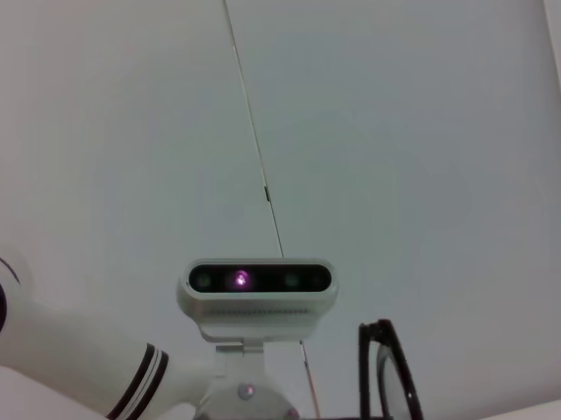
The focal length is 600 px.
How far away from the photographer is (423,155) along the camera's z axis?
0.774 m

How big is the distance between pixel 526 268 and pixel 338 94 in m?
0.332

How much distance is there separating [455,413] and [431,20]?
505 millimetres

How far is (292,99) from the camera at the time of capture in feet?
2.526

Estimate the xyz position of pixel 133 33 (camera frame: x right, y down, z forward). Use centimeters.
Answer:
(-18.6, -22.4, 76.6)

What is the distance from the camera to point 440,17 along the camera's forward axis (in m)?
0.766

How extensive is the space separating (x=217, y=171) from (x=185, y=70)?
0.134 meters

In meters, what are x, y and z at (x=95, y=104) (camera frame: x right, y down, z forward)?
(-0.237, -0.135, 0.770)

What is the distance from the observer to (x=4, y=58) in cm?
76.6

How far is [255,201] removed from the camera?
2.546 feet

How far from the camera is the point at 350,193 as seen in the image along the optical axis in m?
0.775

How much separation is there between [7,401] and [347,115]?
1.831ft

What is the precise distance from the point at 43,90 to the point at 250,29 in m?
0.274

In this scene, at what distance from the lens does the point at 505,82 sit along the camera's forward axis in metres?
0.770

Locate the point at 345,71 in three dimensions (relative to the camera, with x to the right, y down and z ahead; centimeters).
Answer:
(8.3, -17.7, 76.9)

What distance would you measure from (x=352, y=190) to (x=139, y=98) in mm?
298

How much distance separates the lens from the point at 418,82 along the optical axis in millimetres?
770

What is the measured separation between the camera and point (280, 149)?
2.533 feet
